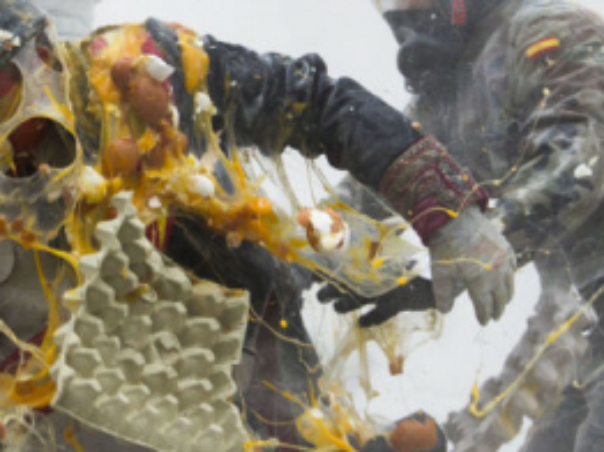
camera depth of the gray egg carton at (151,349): 160.6 centimeters.
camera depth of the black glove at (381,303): 178.6 centimeters.
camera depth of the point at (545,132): 189.7 centimeters.
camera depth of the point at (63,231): 163.6 centimeters.
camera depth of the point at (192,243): 169.7 centimeters.
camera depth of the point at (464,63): 207.6 centimeters.
